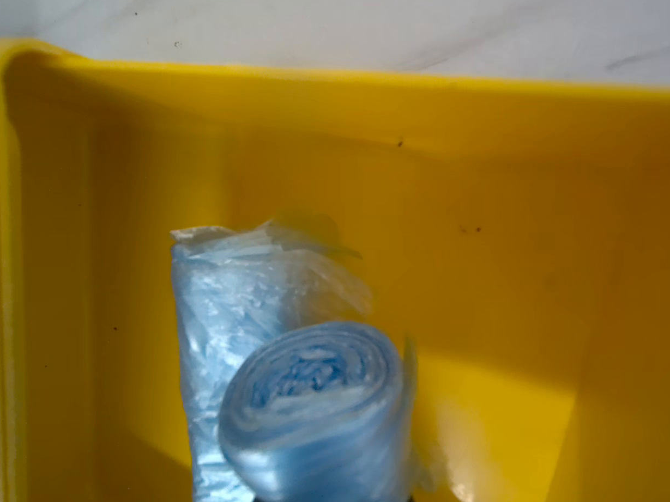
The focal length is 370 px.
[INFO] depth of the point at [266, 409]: 72 mm.
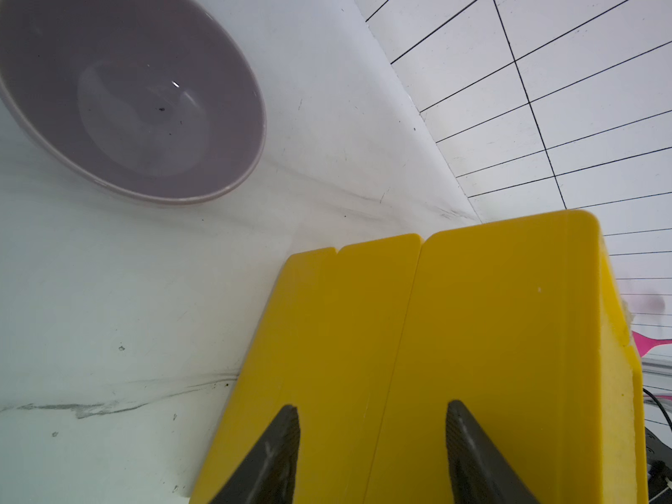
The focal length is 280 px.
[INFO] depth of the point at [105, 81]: 187 mm.
